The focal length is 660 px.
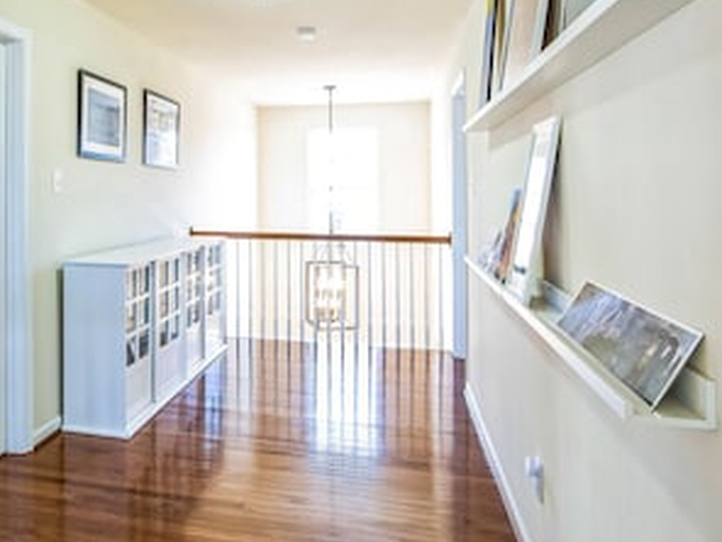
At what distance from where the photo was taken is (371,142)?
27.3ft

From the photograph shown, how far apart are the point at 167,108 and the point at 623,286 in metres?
4.08

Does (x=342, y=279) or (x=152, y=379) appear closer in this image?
(x=152, y=379)

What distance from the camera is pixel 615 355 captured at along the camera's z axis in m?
1.38

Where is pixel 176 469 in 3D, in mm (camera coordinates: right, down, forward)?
(-879, 936, 3024)

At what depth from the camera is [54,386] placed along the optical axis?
3.33 m

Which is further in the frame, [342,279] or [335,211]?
[335,211]

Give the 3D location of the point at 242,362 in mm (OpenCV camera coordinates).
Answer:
(-953, 712, 5096)

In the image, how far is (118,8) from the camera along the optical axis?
3652 mm

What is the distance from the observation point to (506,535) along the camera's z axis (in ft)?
8.92

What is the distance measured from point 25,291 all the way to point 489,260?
7.01 ft

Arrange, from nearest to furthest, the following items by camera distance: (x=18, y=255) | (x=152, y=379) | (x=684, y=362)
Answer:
(x=684, y=362), (x=18, y=255), (x=152, y=379)

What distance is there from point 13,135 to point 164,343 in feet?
5.45

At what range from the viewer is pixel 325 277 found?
236 inches

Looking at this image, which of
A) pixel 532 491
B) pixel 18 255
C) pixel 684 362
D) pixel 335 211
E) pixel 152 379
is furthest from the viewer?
pixel 335 211

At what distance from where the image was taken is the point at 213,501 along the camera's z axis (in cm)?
274

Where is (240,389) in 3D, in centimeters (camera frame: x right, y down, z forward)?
(-83, 79, 437)

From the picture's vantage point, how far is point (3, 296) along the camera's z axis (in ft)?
9.56

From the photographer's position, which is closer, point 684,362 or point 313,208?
point 684,362

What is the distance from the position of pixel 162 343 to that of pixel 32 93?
1.72 metres

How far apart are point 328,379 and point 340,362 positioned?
0.54 meters

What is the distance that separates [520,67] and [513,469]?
156 centimetres

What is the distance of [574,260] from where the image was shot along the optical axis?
1858mm
